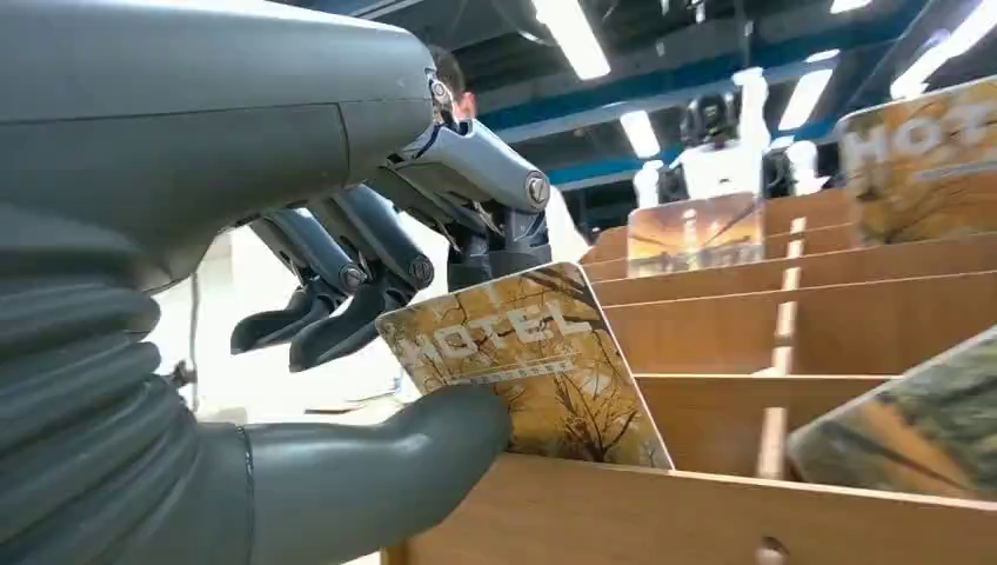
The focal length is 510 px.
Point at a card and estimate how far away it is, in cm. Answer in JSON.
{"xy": [690, 234], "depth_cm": 19.1}
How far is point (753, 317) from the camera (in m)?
0.140
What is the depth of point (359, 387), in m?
0.657
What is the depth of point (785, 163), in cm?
200.9
